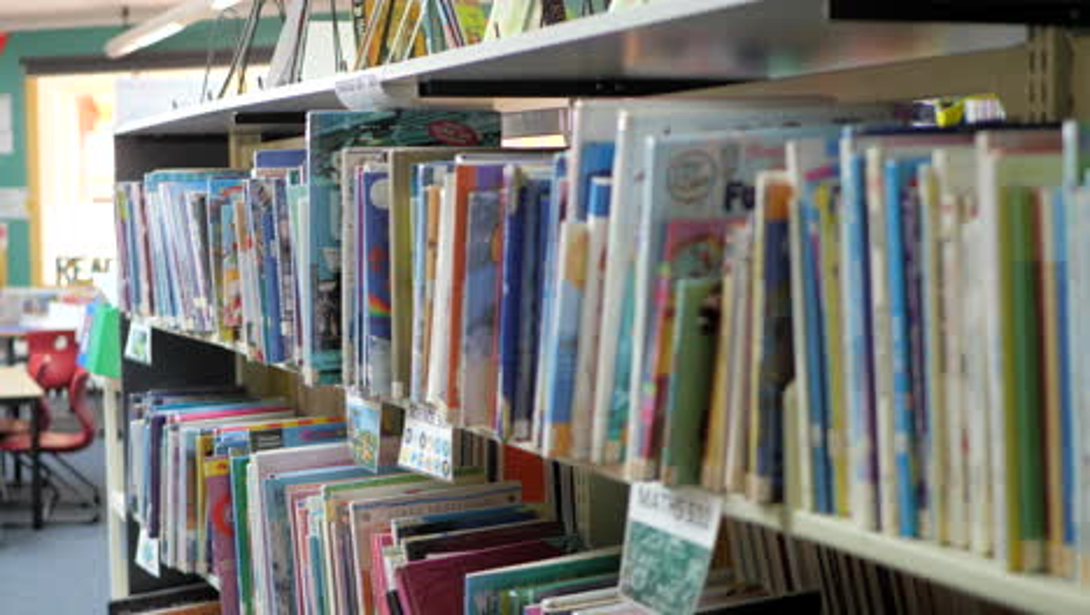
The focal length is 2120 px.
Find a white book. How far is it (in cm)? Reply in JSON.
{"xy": [951, 338], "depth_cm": 147.9}
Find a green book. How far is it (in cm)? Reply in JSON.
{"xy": [1023, 369], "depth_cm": 142.9}
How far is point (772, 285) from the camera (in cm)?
161.3
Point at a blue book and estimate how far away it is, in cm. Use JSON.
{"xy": [900, 338], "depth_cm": 151.0}
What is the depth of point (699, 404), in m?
1.70
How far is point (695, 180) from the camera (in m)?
1.70
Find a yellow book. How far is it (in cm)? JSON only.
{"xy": [720, 394], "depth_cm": 167.4}
